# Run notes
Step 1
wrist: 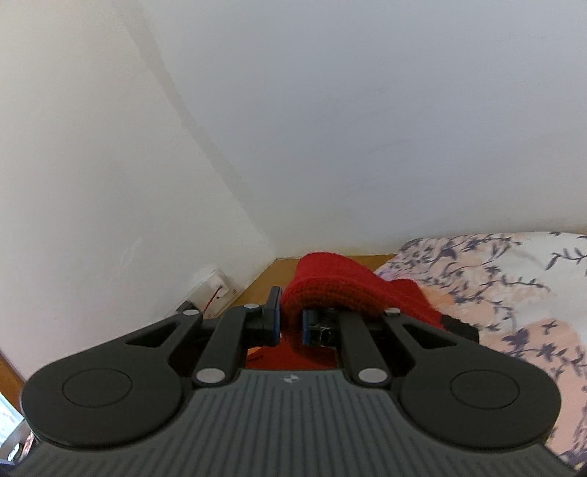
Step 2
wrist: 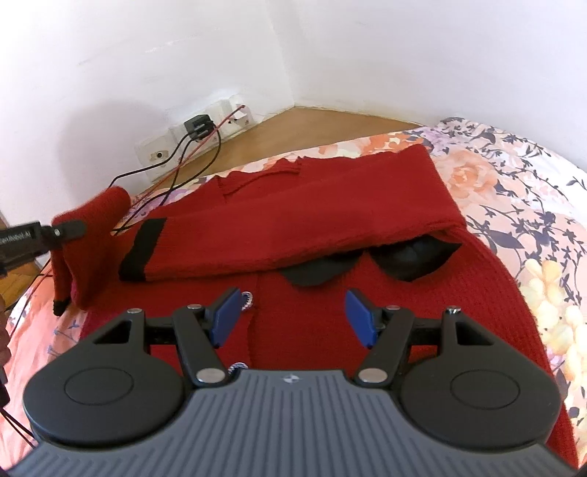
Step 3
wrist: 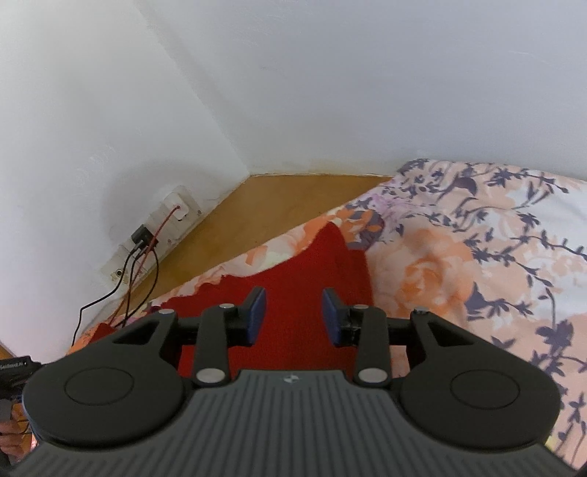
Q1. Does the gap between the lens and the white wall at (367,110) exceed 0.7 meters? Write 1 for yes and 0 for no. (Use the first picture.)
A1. 0

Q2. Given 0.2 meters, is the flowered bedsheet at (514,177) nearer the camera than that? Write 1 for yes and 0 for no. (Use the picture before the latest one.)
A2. 0

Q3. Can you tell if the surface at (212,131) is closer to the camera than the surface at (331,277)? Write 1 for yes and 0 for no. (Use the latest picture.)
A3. 0

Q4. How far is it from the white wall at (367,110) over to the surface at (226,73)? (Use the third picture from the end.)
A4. 0.290 meters.

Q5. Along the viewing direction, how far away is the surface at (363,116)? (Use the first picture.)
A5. 0.354 meters.

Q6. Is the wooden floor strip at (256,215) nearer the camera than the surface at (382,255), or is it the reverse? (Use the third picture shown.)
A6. The surface at (382,255).

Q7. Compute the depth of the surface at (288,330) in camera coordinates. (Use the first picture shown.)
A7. 0.107 meters.

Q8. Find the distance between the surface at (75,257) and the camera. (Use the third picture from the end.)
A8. 0.479 meters.

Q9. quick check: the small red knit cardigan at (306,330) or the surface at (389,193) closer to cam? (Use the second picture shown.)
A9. The small red knit cardigan at (306,330).

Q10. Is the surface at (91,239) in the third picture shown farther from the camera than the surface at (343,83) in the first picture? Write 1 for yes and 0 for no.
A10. 1

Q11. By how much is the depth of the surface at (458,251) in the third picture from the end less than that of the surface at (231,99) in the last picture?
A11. 0.146 meters.

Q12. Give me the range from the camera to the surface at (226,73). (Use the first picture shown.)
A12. 0.456 meters.

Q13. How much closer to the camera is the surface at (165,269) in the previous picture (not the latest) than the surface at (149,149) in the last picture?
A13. 0.226 meters.

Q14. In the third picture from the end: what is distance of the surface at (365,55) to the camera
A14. 0.290 meters.

